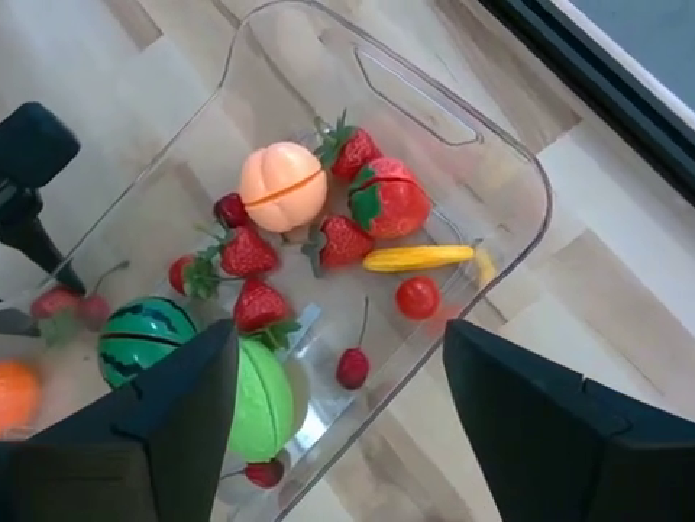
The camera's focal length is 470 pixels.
The gripper's remaining advance to be level with the watermelon near column 146, row 341 is 12.6cm.
Measured left/right from the fingertips, the watermelon near column 146, row 341 sits 9.8cm to the left.
Judging by the wrist camera, the tool tip reaches alignment with the watermelon near column 146, row 341 by moving down.
